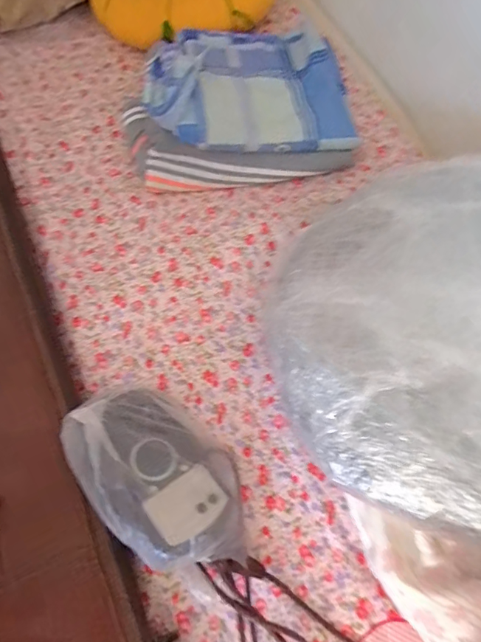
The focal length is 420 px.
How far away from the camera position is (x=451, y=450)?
0.353 m

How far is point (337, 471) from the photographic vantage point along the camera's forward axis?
0.388 metres

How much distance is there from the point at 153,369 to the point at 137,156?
14.21 inches

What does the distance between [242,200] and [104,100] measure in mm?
335

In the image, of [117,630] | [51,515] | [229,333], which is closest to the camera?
[117,630]

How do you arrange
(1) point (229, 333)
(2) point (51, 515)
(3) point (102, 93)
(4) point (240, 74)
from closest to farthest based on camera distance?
(2) point (51, 515) < (1) point (229, 333) < (4) point (240, 74) < (3) point (102, 93)

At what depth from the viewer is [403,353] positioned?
0.392m

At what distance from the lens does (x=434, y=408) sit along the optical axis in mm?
367

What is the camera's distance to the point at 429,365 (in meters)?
0.382

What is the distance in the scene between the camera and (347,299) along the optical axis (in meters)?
0.435

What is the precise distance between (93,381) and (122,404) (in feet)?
0.259

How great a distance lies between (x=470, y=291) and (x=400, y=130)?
42.3 cm

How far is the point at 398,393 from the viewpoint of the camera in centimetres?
37.8

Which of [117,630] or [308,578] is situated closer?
[117,630]

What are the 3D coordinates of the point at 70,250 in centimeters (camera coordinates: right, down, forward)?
(-25.5, -10.6, 63.1)

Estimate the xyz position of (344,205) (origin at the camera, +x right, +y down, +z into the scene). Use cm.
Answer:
(13.1, -14.5, 52.9)

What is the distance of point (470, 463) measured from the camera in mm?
347

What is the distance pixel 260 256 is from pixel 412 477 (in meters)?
0.377

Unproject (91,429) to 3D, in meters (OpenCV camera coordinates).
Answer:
(-0.165, 0.120, 0.464)

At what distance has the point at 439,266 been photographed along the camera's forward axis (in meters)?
0.429

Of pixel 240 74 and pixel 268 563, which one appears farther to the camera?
pixel 240 74

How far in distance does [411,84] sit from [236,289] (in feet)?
1.586

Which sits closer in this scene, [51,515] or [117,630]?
[117,630]
